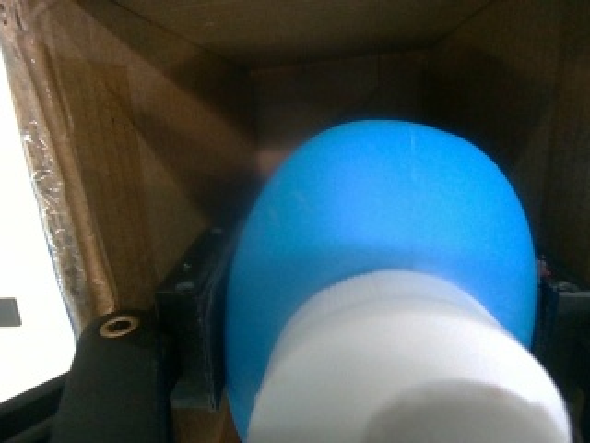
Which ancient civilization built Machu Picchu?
The Inca
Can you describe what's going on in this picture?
A black gripper is holding a rounded blue object with a white, cap-like end facing the camera. Behind it is the shadowy brown inside of what looks like a cardboard box. Shiny clear tape runs along the box's edge on the left, with a bright white surface beyond it.
Estimate the distance between the camera and the spot at (445,229). (Unit: cm) Format: JSON
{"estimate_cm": 7.2}
Which has the larger depth value, the spot at (10,299) or the blue bottle near (388,213)? Format: JSON
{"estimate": "spot at (10,299)"}
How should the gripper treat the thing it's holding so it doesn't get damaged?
Grip it firmly but without crushing it
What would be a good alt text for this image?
A robot gripper grasps a blue and white container over an open brown box.
Would you say the spot at (524,113) is behind the spot at (572,224), depth-wise, from the camera's view? Format: JSON
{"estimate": true}
